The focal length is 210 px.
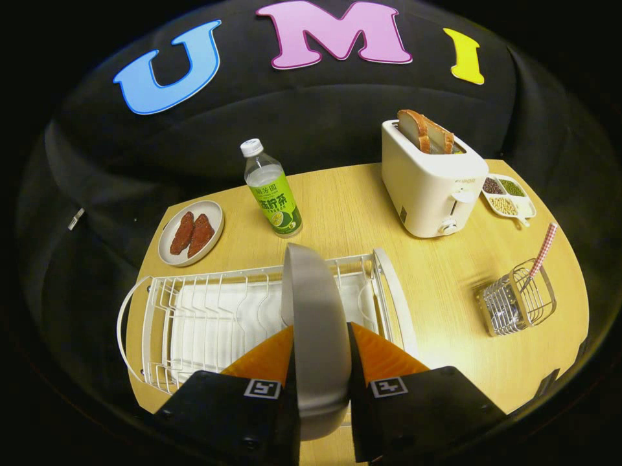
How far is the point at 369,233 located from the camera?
37.5 cm

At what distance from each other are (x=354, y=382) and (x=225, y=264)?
374mm

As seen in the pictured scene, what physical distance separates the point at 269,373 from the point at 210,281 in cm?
33.6

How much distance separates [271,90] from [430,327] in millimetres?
614

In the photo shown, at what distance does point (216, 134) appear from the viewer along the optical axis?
1.483ft

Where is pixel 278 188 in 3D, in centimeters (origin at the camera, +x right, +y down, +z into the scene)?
(-4.9, -7.8, 31.0)

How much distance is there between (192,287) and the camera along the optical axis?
1.181ft

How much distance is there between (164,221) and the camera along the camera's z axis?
552mm

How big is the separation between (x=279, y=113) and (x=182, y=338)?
59.5 centimetres

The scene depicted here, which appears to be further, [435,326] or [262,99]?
[262,99]

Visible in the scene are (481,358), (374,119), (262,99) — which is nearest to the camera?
(481,358)

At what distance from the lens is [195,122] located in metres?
0.406

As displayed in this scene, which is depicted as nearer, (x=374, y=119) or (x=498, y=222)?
(x=498, y=222)

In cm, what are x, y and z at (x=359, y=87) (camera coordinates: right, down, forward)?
(10.7, -40.8, 38.6)

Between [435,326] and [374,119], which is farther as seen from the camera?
[374,119]

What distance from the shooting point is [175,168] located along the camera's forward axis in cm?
51.2

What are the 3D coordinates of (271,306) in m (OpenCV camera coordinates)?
(-0.065, 0.132, 0.313)

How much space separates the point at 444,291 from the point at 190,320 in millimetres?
448

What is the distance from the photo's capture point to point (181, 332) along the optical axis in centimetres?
30.4

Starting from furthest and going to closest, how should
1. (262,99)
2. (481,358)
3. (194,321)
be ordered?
(262,99) > (194,321) > (481,358)

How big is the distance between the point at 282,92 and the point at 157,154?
15.62 inches

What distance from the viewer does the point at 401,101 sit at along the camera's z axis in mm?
418

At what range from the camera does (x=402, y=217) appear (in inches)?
14.11
